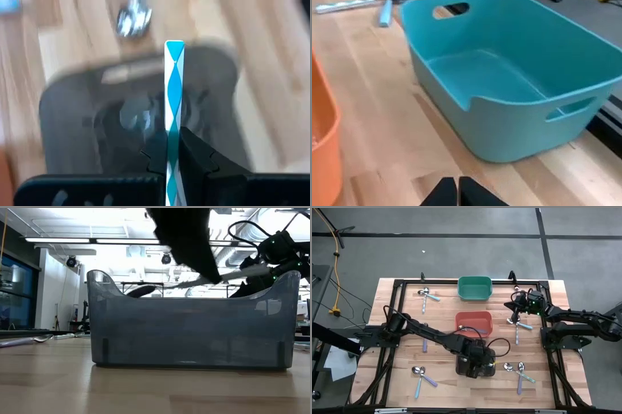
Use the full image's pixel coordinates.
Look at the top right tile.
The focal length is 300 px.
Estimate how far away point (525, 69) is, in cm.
34.9
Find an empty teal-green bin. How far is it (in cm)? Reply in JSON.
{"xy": [516, 64], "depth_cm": 36.1}
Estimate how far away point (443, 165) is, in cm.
26.2
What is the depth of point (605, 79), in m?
0.26
